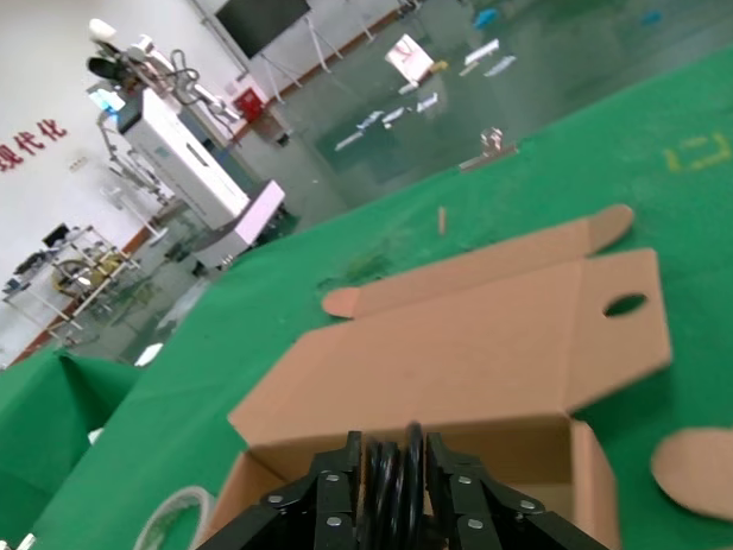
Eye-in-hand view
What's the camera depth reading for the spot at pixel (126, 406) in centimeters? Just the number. 67.4
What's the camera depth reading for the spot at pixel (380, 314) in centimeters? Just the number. 45.3
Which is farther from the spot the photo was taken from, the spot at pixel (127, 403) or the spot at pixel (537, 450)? spot at pixel (127, 403)
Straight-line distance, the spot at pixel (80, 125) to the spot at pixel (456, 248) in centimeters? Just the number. 748.6
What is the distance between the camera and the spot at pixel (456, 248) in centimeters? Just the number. 46.5
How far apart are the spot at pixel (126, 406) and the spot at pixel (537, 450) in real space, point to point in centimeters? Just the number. 62.9
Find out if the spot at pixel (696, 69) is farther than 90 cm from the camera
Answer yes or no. no
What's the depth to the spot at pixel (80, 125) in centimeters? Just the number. 640.7
